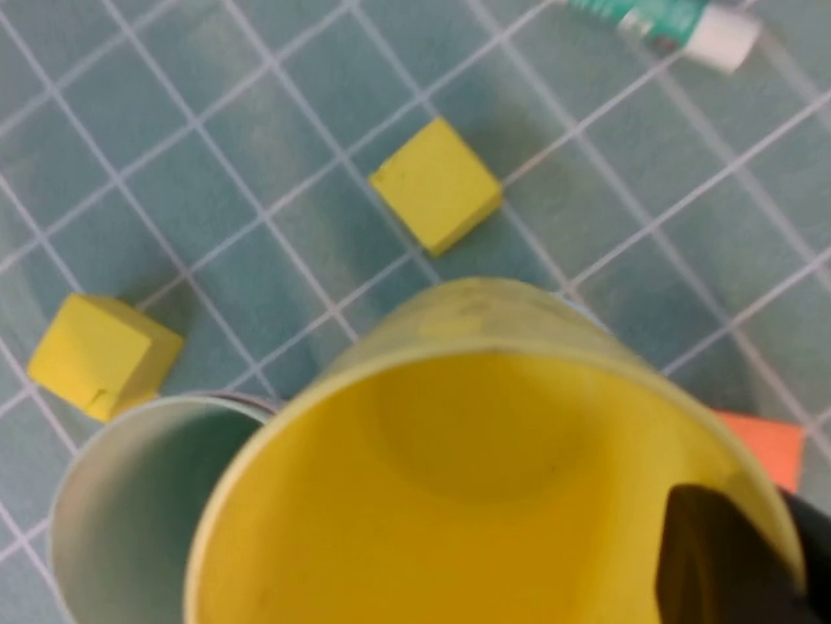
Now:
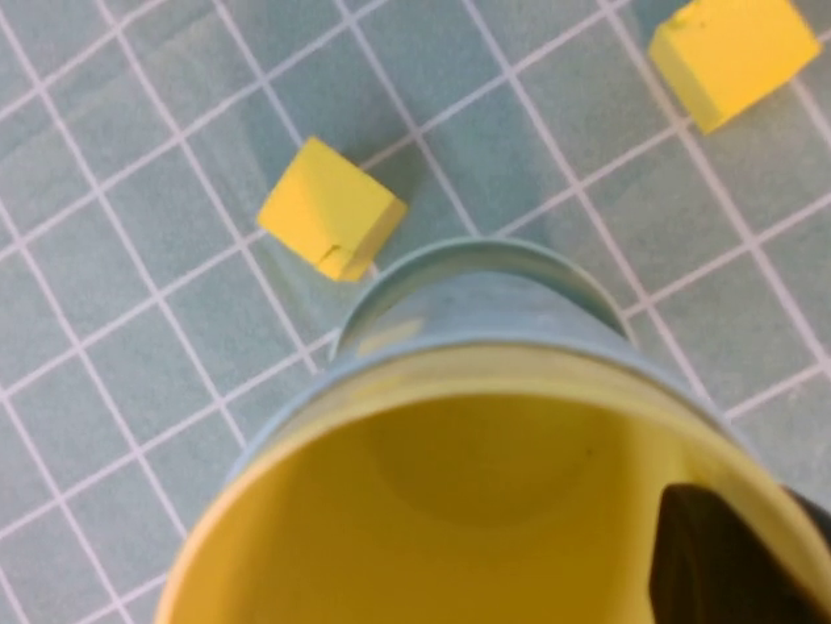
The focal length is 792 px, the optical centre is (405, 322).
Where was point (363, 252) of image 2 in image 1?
[133, 391]
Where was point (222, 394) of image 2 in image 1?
[24, 532]
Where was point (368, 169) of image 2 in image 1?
[144, 309]
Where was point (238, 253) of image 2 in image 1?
[29, 396]
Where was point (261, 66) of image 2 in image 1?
[38, 224]
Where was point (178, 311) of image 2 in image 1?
out of view
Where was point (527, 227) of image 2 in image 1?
[295, 348]
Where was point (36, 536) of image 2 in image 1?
out of view
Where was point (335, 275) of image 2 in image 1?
[104, 418]
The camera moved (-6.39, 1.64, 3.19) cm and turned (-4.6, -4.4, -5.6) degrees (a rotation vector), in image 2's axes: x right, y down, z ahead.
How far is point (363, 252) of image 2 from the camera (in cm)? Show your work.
In image 1: (133, 391)
Lens distortion: small
Without the rotation = (133, 391) rotated by (4.6, 4.4, 5.6) degrees = (198, 303)
Disparity in x = 198 - 363 = -165 px
Pixels from centre = 198 - 405 = -207 px
Depth = (focal length * move right - pixels from centre * move ahead) / disparity = (792 * (-6.39) - (-207) * 3.19) / (-165) = (-5060.88 - (-660.33)) / (-165) = -4400.55 / (-165) = 26.7 cm
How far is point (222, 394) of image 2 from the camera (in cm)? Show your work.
In image 1: (24, 532)
Lens distortion: small
Without the rotation = (24, 532) rotated by (4.6, 4.4, 5.6) degrees = (87, 426)
Disparity in x = 87 - 222 = -135 px
Pixels from centre = 87 - 405 = -318 px
Depth = (focal length * move right - pixels from centre * move ahead) / disparity = (792 * (-6.39) - (-318) * 3.19) / (-135) = (-5060.88 - (-1014.42)) / (-135) = -4046.46 / (-135) = 30.0 cm
